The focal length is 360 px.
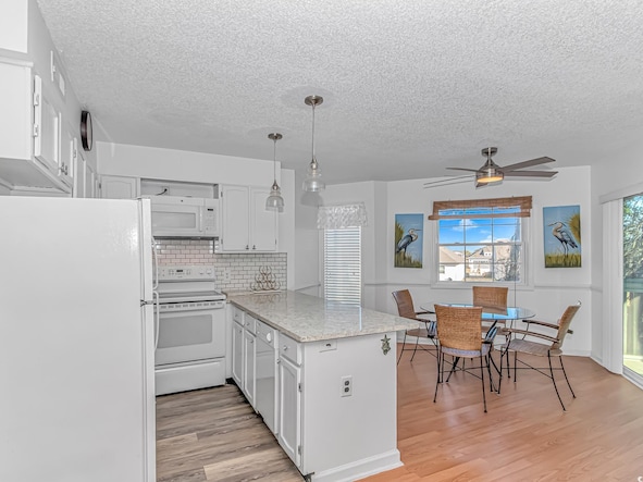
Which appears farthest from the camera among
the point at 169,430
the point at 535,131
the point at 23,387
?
the point at 535,131

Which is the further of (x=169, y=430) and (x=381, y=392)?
(x=169, y=430)

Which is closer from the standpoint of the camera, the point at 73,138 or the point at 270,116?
the point at 73,138

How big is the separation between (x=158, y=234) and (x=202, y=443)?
6.46 feet

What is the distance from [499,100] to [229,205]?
278 cm

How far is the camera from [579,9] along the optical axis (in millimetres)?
1622

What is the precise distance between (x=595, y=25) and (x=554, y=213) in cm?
362

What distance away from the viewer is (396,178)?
547 centimetres

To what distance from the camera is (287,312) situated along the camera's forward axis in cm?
275

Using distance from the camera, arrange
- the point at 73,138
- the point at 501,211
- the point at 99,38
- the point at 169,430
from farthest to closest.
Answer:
the point at 501,211, the point at 169,430, the point at 73,138, the point at 99,38

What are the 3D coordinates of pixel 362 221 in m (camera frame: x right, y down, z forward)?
(0.63, -0.30, 5.60)

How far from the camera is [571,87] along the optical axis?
2426mm

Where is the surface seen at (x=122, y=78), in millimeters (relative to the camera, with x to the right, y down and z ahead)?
(-1262, -1026, 2264)

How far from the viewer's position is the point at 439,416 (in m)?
3.03

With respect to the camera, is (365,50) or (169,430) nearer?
(365,50)

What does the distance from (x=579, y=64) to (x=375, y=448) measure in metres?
2.60

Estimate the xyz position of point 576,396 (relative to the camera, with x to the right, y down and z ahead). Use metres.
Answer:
(2.37, 1.45, 3.43)

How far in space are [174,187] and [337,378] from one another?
2.89 metres

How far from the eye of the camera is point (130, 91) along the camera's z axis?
2.45 metres

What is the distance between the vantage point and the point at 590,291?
4.69 meters

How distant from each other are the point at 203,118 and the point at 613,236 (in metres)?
4.53

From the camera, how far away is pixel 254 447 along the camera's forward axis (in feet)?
8.30

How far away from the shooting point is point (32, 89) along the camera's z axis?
150cm
